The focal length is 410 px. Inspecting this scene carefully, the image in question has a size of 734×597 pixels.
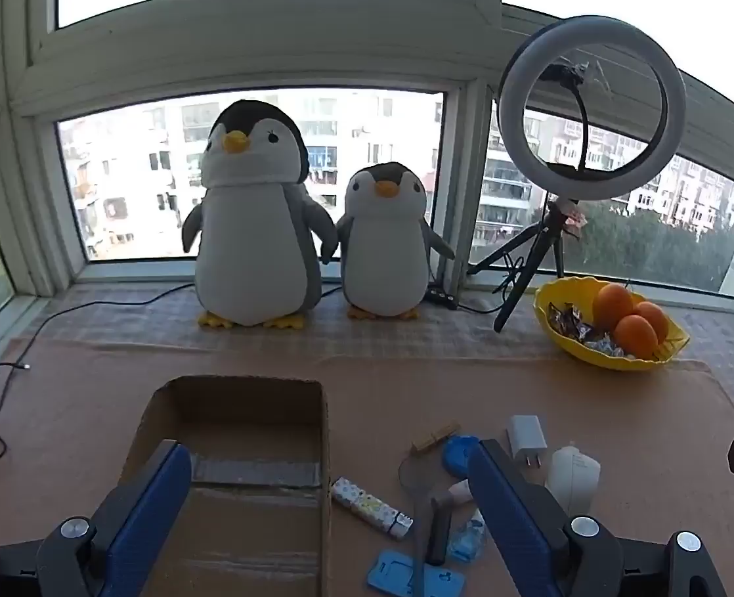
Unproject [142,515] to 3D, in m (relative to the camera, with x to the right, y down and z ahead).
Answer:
(-0.050, 0.048, 0.071)

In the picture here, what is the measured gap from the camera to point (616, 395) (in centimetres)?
46.6

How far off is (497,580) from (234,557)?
0.738 feet

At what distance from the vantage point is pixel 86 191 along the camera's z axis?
1.870 ft

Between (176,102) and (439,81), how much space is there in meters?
0.382

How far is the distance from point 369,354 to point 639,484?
374 mm

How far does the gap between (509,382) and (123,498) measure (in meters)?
0.475

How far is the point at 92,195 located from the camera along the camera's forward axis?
22.69 inches

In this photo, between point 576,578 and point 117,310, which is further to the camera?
point 117,310

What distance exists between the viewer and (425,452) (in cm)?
38.5

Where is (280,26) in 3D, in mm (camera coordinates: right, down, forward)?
(-96, -337, 408)

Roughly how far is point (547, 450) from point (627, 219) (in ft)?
1.626

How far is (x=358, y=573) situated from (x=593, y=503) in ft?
0.819

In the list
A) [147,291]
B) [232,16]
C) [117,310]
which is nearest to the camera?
[232,16]

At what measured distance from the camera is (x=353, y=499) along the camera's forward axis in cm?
32.4

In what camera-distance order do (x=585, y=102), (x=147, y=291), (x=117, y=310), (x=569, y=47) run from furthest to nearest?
(x=147, y=291) > (x=117, y=310) > (x=585, y=102) > (x=569, y=47)

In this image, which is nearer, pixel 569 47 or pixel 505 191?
pixel 569 47

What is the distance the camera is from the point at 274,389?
377 mm

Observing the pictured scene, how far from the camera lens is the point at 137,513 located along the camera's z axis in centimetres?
7.0

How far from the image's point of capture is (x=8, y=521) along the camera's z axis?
23.9 centimetres

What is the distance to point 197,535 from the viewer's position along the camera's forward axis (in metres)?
0.281

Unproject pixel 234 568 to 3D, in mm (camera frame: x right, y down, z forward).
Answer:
(-104, 217, 261)
